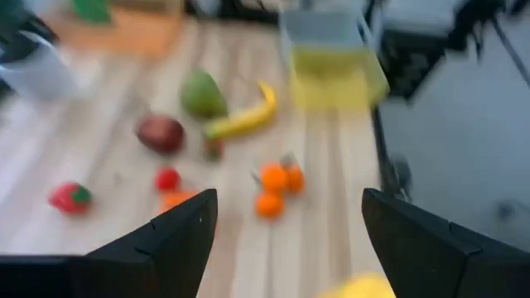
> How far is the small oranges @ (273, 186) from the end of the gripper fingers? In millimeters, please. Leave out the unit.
300
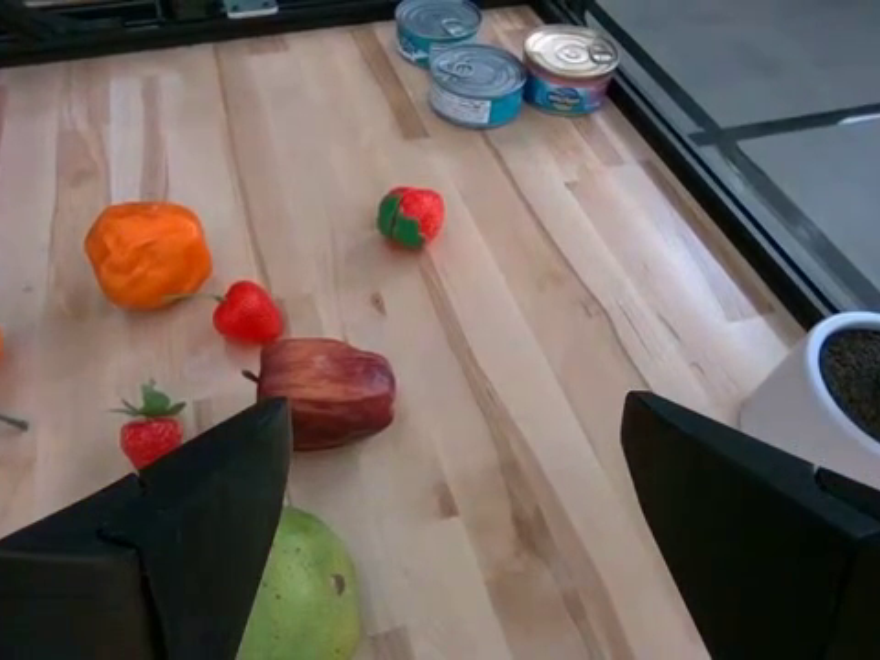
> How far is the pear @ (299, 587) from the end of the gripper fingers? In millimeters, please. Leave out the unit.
166
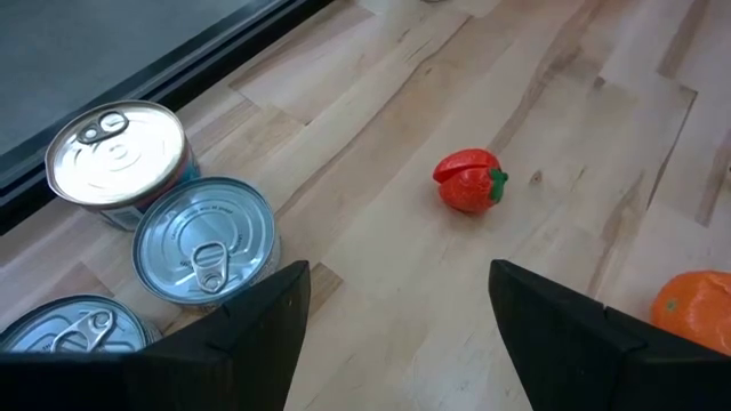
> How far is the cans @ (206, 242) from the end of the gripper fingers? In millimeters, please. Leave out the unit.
160
